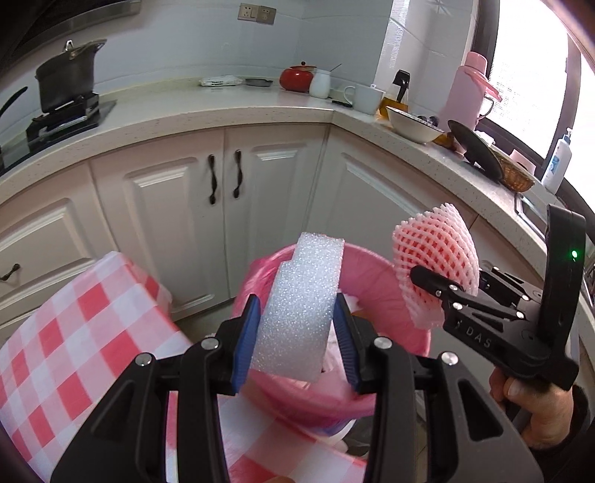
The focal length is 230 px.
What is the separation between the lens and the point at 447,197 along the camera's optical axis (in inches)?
15.27

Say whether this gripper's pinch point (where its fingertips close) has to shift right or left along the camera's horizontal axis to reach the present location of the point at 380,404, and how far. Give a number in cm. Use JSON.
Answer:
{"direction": "right", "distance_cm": 2.5}

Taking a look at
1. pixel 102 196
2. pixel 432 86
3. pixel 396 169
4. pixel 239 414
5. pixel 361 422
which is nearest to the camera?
pixel 239 414

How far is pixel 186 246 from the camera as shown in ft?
1.880

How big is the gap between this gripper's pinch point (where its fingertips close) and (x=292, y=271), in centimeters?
1.9

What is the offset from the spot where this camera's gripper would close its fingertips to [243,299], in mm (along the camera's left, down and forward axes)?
(56, 24, 105)

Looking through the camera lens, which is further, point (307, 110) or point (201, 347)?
point (307, 110)

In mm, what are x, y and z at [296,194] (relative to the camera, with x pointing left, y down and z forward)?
(-1, -156, 701)

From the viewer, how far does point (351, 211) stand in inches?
25.07

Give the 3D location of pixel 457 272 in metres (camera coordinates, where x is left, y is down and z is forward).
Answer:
(-0.137, 0.024, 0.159)

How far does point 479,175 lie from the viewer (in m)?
0.416

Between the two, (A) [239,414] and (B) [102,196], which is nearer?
(A) [239,414]

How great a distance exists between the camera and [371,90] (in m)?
0.557

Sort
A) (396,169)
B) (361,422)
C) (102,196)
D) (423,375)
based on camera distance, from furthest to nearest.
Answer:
(361,422)
(396,169)
(102,196)
(423,375)

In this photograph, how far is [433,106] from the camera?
73.8 centimetres

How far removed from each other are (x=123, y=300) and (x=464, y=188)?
1.993ft

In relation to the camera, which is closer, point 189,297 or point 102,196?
point 102,196

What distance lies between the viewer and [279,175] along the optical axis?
2.012ft

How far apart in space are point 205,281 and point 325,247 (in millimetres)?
670

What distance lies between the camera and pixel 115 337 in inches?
8.84

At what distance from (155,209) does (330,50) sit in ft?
2.915

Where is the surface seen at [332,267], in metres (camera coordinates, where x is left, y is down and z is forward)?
(-0.022, 0.014, 0.136)

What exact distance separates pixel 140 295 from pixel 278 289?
281mm

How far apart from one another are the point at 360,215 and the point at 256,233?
1.059 feet

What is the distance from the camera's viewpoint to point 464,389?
0.050 meters

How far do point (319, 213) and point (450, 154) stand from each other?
1.486 feet

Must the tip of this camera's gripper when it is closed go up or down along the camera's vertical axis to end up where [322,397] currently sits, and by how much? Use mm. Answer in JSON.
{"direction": "down", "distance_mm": 106}
